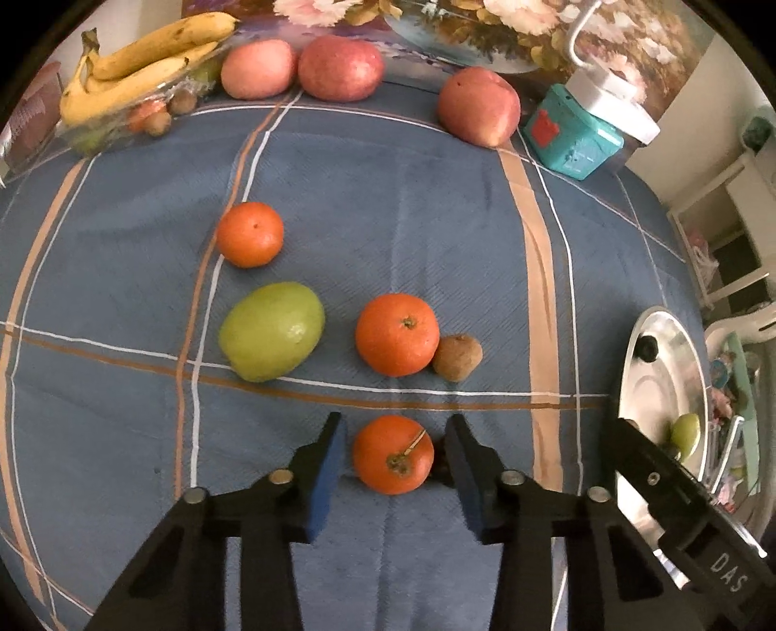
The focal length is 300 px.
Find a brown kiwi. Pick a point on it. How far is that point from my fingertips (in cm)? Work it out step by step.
Where the fingertips would meet: pixel (391, 418), depth ≈ 13.1 cm
Brown kiwi: pixel (457, 357), depth ≈ 14.5 cm
Forward = object depth - fingertip depth = 14.5 - 13.1 = 1.4 cm
Right of the fingertips ≈ 3.3 cm
Down from the fingertips ≈ -2.6 cm
Straight-line distance = √(forward² + right² + down²) = √(1.4² + 3.3² + (-2.6)²) = 4.4 cm
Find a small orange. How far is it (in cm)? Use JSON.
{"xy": [249, 234], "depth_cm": 13.0}
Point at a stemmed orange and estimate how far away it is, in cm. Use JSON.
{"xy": [393, 454], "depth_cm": 11.8}
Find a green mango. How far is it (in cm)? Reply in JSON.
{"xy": [272, 331], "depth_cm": 11.7}
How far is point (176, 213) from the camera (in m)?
0.145
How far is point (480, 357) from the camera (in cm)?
15.1
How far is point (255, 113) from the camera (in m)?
0.179
